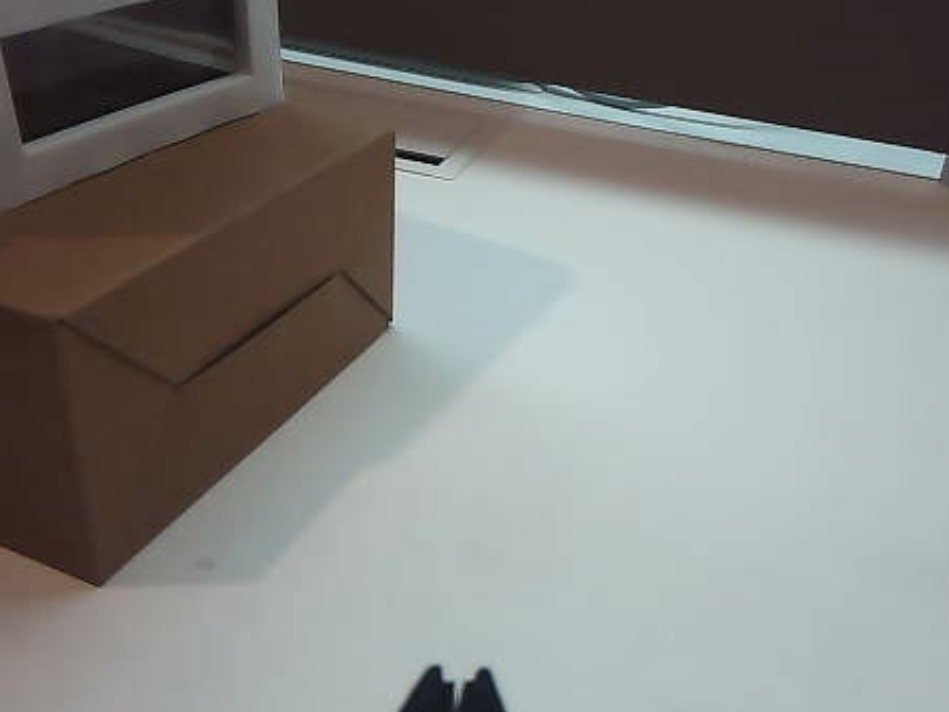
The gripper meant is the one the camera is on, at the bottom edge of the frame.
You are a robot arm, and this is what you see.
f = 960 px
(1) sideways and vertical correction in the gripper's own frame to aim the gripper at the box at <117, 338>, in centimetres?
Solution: left by 11.1 centimetres, then down by 5.6 centimetres
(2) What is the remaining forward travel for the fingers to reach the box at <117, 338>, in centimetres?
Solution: ~15.6 centimetres
